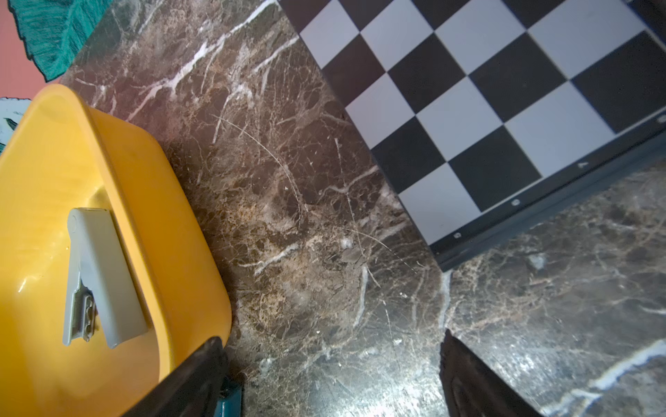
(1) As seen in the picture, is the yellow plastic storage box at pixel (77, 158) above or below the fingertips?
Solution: above
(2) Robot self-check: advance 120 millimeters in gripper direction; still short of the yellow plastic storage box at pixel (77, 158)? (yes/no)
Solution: yes
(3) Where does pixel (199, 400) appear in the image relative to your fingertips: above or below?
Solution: below
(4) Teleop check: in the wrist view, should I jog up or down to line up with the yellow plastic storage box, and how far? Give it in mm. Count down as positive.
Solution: -32
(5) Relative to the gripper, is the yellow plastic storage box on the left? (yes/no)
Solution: yes
